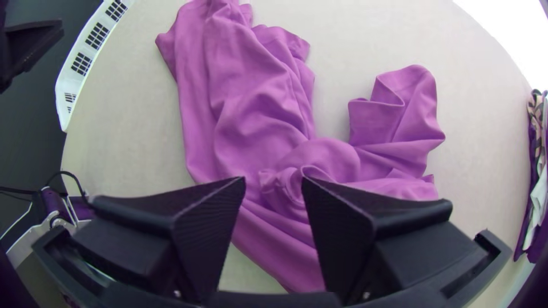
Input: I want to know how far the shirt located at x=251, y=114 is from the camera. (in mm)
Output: 162 millimetres.
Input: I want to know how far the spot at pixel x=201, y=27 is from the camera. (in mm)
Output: 222 millimetres.
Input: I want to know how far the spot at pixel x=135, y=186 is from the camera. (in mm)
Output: 215 millimetres.
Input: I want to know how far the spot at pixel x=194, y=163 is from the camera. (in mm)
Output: 174 millimetres.
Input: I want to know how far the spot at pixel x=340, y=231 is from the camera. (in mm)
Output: 60 millimetres.
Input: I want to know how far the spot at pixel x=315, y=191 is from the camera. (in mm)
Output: 85 millimetres.
